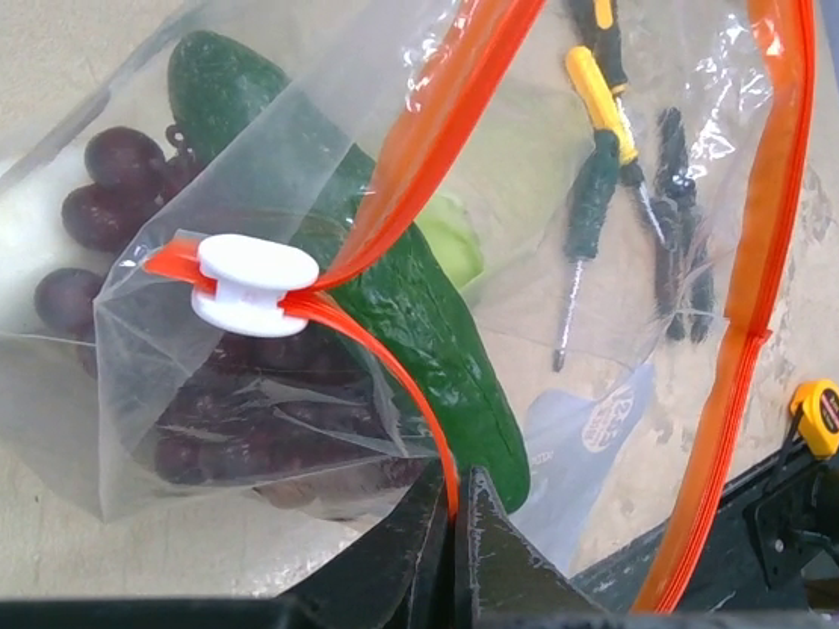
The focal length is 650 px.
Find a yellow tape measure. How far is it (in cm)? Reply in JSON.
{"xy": [820, 416], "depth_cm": 55.6}
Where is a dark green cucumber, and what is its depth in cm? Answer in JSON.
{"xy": [419, 309], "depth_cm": 17.6}
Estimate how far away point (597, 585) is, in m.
0.414
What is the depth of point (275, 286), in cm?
12.7
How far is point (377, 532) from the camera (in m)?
0.099
